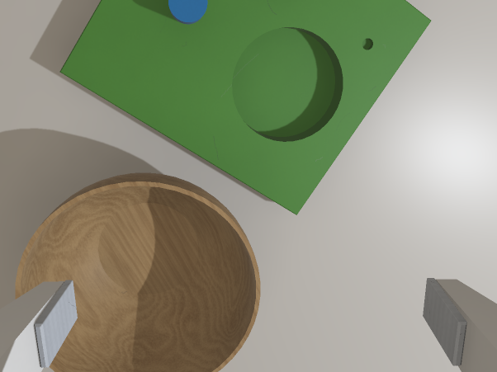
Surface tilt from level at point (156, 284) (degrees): 0
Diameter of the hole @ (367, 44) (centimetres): 0.5
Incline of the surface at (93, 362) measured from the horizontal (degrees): 81
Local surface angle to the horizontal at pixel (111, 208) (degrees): 40
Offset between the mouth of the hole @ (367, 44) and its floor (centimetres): 0.3
